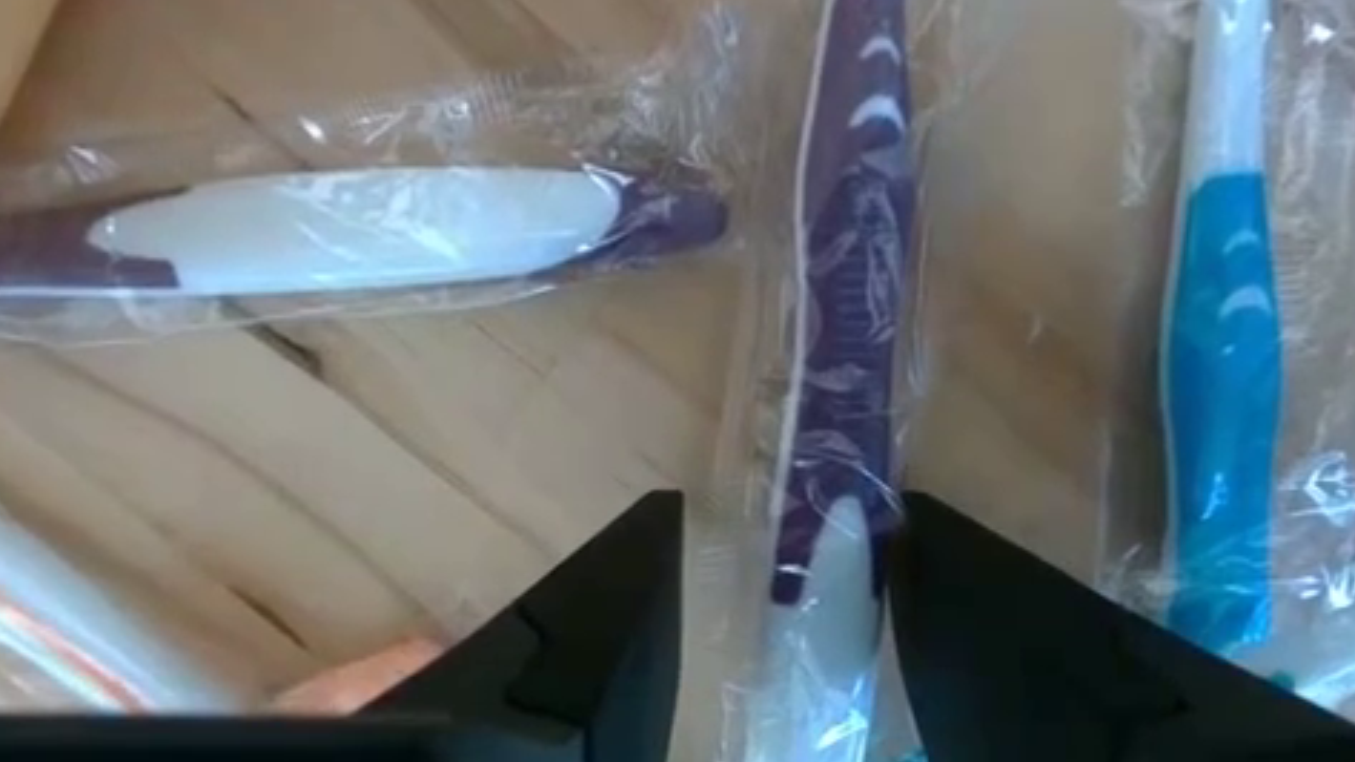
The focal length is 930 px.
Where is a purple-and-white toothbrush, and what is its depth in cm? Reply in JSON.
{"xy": [365, 227], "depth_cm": 10.5}
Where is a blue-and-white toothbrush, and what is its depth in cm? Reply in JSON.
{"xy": [1224, 339], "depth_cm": 9.2}
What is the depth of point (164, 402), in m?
0.118
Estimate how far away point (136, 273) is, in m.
0.109
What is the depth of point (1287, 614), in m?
0.101
